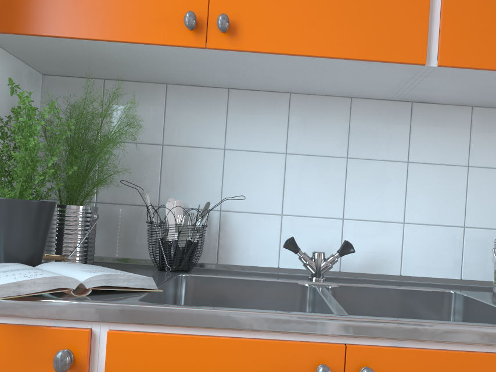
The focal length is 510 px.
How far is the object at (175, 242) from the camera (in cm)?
146.5
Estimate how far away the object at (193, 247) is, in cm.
143.2
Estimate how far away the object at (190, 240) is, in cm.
145.6
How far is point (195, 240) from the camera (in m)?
1.442
